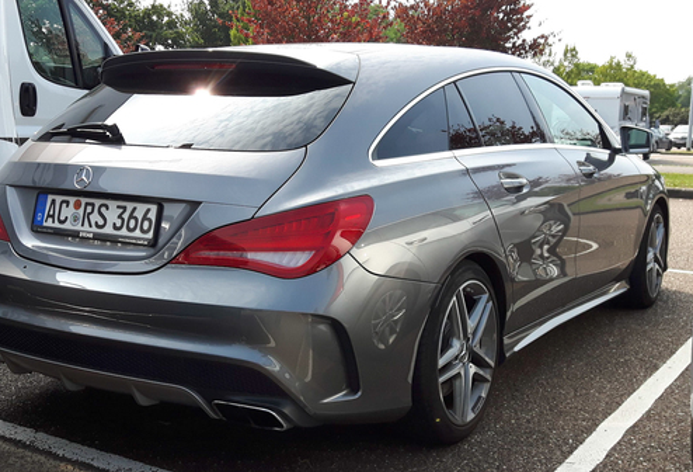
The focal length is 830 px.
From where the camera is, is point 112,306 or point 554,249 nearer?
point 112,306

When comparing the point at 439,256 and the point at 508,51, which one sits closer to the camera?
the point at 439,256

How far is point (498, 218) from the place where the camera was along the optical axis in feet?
11.4

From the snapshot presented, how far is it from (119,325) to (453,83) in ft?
5.87

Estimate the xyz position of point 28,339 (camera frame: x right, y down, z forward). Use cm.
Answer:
(-111, 36, 285)

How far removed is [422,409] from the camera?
311cm

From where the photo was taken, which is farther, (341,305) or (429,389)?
(429,389)

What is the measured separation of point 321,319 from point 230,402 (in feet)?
1.29

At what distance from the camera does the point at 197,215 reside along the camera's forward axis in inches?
103

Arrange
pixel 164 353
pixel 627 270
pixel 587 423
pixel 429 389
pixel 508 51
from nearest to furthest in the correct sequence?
pixel 164 353, pixel 429 389, pixel 587 423, pixel 627 270, pixel 508 51

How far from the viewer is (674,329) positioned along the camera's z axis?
517 centimetres

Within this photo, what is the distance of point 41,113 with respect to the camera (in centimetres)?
613

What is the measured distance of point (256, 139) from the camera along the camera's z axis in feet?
9.31

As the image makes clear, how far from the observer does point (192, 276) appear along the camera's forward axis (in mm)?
2595

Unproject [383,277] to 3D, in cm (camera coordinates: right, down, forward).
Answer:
(12, 14, 277)

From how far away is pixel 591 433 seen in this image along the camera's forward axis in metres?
3.51

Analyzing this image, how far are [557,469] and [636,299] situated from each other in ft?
8.85

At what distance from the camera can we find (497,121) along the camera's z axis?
388 cm

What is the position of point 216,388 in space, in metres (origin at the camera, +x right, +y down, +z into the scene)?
(-0.41, 0.48, 2.61)

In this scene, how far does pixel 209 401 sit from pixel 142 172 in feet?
2.60

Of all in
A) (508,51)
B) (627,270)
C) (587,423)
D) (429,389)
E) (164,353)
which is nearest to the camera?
(164,353)

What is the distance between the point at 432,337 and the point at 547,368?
5.16 ft

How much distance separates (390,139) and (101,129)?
3.54ft
